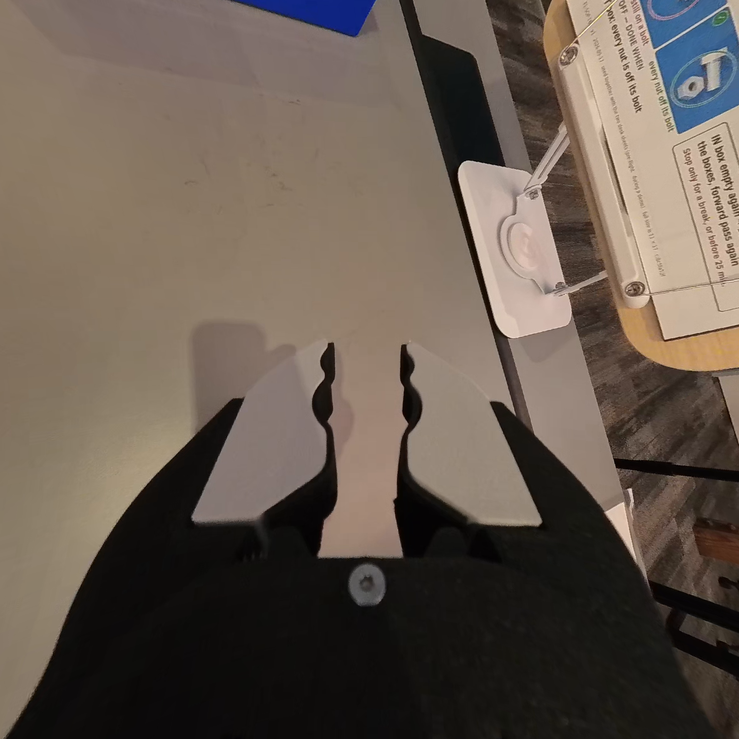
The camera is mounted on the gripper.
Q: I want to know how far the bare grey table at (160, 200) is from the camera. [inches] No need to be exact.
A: 9in
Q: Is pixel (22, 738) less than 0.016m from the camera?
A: No
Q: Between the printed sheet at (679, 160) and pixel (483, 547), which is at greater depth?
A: The printed sheet at (679, 160)
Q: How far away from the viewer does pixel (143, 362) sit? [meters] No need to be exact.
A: 0.20m
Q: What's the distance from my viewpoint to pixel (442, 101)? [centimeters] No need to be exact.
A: 38cm
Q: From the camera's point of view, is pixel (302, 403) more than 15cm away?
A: No
